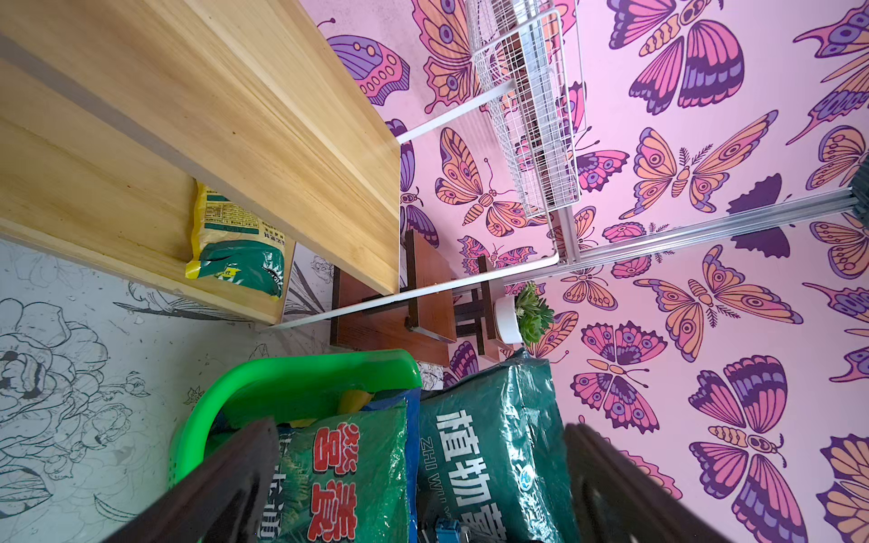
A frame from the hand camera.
depth from camera for the green basket at (x=260, y=379)
=> approximately 28.2 centimeters
What distance is the large dark green fertilizer bag at (x=493, y=455) from the robot's fingertips?
=> approximately 19.1 centimeters
Which way should I jog the tool to line it up with the green basket at (x=260, y=379), left or right?
=> left
